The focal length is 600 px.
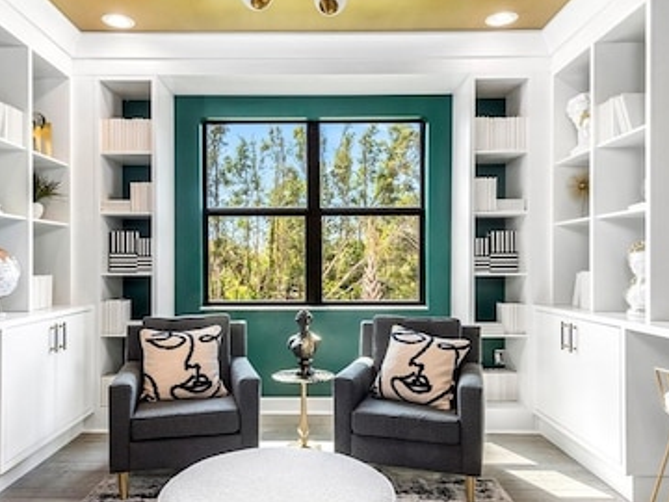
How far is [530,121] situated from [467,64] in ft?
2.04

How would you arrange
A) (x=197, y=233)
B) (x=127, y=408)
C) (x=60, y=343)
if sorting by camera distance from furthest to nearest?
(x=197, y=233) > (x=60, y=343) > (x=127, y=408)

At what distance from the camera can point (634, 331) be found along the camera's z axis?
126 inches

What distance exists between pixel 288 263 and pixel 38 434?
2357 millimetres

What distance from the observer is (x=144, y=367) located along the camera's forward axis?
11.2 feet

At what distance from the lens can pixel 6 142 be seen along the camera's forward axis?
3.44 metres

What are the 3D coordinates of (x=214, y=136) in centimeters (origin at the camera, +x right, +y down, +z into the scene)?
(-103, -96, 512)

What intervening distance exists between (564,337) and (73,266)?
134 inches

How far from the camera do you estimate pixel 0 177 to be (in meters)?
3.66

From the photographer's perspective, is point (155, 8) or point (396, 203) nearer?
point (155, 8)

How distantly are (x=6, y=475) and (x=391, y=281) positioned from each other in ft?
10.3

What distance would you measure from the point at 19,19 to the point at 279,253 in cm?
250

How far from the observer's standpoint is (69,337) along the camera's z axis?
3912 mm

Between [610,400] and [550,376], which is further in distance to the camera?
[550,376]

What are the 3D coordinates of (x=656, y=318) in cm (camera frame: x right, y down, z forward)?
(166, 35, 318)

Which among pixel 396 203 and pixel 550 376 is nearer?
pixel 550 376

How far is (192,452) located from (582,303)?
2649mm

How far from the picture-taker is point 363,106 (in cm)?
509

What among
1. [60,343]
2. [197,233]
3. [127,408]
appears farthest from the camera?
[197,233]

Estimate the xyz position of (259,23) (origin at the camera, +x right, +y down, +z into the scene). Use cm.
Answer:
(-52, -155, 417)

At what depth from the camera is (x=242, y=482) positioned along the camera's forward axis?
2154 mm

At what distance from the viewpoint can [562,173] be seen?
4.42 m

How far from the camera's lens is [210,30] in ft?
14.1
